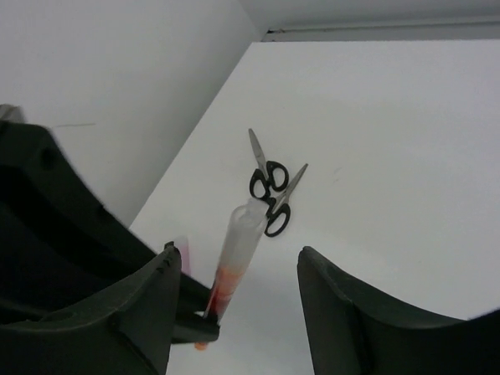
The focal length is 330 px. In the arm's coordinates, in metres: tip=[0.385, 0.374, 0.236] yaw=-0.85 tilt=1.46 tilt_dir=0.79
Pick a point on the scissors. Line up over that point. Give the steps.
Scissors: at (265, 175)
Spot straight below the gripper: (381, 344)
Offset right in the picture: about -0.109 m
Offset up in the picture: about 0.252 m
Picture right, in the arm's axes = (cos(yaw), sin(yaw)) = (cos(-0.85), sin(-0.85)) = (0.660, -0.751)
Picture up, in the arm's axes = (-sin(yaw), cos(yaw)) = (0.751, 0.660)
Move = offset right * picture right + offset up * picture up = -0.109 * (0.660, -0.751) + 0.252 * (0.751, 0.660) = (0.117, 0.248) m
Goal = tip + move = (0.385, 0.374) + (0.117, 0.248) = (0.502, 0.622) m
Distance to move = sqrt(0.117^2 + 0.248^2) = 0.274 m
Already lined up (within 0.02 m)? 0.274 >= 0.02, so no
